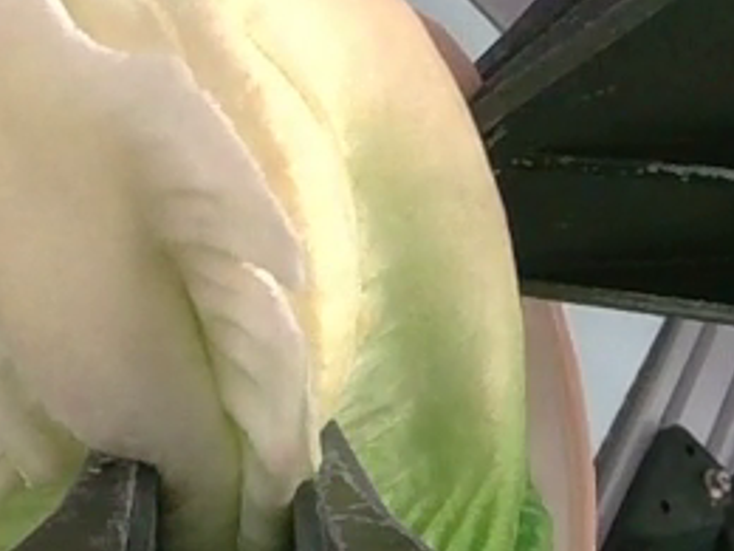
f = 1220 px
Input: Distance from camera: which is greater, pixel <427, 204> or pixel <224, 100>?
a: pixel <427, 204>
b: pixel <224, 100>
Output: a: pixel <427, 204>
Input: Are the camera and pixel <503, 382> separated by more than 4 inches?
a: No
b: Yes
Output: b: Yes
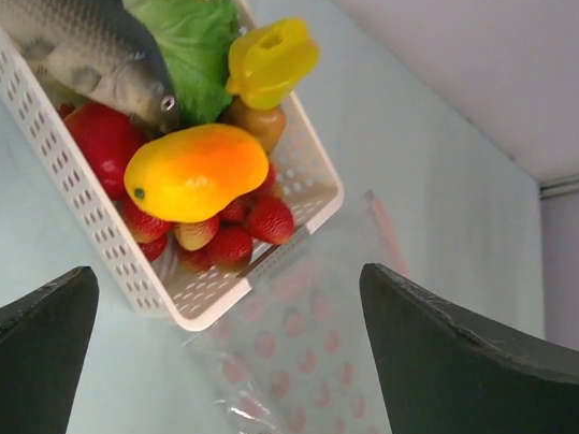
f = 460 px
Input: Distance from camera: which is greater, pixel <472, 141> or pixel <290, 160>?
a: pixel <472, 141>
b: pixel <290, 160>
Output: a: pixel <472, 141>
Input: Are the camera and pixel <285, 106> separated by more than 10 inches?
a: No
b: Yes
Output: b: Yes
